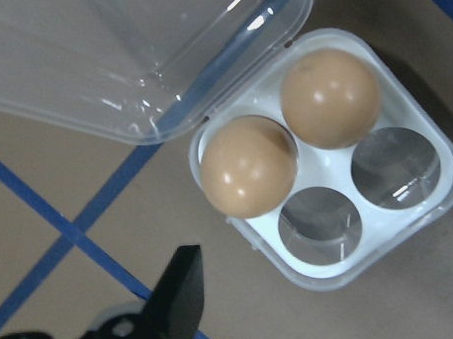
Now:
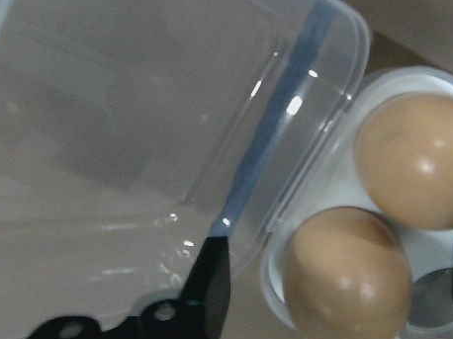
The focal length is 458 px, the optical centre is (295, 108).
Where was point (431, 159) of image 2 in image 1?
[323, 94]
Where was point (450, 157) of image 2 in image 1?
[337, 96]
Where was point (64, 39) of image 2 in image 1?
out of view
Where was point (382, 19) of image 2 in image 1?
out of view
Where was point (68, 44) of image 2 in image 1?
out of view
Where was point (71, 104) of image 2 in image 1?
out of view
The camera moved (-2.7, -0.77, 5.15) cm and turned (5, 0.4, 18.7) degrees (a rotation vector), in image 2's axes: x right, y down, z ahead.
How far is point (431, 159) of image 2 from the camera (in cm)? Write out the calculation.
Same point in image 1: (323, 94)
Lens distortion: small
Without the rotation = (323, 94) rotated by (-5, -0.4, -18.7) degrees = (320, 126)
Disparity in x = 320 − 431 = -111 px
Pixels from centre = 320 − 295 = 25 px
Depth = (focal length × move right − pixels from centre × move ahead) ÷ disparity = (458 × (-2.7) − 25 × 5.15) ÷ (-111) = (-1236.6 − 128.75) ÷ (-111) = -1365.35 ÷ (-111) = 12.3 cm
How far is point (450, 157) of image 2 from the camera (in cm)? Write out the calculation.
Same point in image 1: (337, 96)
Lens distortion: small
Without the rotation = (337, 96) rotated by (-5, -0.4, -18.7) degrees = (334, 123)
Disparity in x = 334 − 450 = -116 px
Pixels from centre = 334 − 295 = 39 px
Depth = (focal length × move right − pixels from centre × move ahead) ÷ disparity = (458 × (-2.7) − 39 × 5.15) ÷ (-116) = (-1236.6 − 200.85) ÷ (-116) = -1437.45 ÷ (-116) = 12.4 cm
